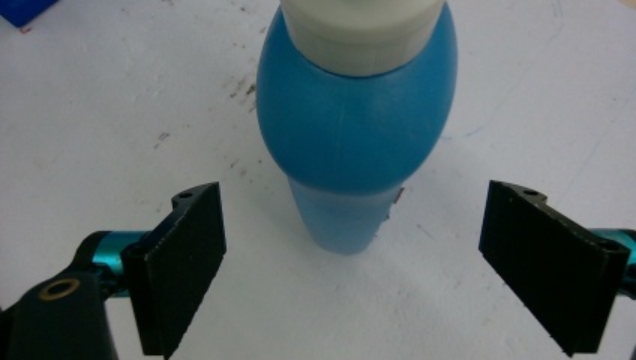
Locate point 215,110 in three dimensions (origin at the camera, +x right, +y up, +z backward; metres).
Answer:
(-0.084, 0.057, -0.267)

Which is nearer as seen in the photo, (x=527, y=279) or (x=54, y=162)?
(x=527, y=279)

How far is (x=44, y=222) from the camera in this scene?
9.70 inches

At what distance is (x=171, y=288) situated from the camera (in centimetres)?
7.1

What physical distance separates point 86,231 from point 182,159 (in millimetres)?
87

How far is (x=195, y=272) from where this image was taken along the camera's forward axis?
0.276 ft

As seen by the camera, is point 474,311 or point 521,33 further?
point 521,33

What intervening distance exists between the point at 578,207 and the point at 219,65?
11.67 inches

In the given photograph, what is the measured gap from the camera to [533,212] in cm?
8.0

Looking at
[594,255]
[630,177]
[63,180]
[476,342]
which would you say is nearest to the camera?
[594,255]

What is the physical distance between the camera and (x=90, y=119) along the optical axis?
272mm

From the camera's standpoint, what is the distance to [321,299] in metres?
0.22

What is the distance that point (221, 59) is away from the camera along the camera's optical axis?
11.09 inches

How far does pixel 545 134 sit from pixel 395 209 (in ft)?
0.42

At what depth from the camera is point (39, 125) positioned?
27.3 cm

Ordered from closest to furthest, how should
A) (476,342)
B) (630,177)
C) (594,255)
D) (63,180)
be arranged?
(594,255) → (476,342) → (630,177) → (63,180)

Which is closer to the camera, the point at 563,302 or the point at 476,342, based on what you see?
the point at 563,302

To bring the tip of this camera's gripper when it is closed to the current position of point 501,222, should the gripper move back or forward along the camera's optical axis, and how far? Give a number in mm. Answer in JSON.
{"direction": "back", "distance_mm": 20}

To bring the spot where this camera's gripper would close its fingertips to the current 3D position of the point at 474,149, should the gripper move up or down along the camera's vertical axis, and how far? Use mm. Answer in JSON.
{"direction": "up", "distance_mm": 29}

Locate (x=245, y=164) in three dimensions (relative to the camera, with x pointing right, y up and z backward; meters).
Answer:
(-0.055, 0.012, -0.251)

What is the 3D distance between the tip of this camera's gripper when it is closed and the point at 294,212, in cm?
12.8

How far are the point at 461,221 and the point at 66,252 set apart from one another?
287mm

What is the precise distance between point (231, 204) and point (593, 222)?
254 mm

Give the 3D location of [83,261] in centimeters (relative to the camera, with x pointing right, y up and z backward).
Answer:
(-5.2, -1.8, -7.1)

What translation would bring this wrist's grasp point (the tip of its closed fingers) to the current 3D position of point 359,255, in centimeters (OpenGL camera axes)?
(2.0, -4.6, -11.3)

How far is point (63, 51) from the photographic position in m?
0.29

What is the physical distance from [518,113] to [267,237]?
21.3cm
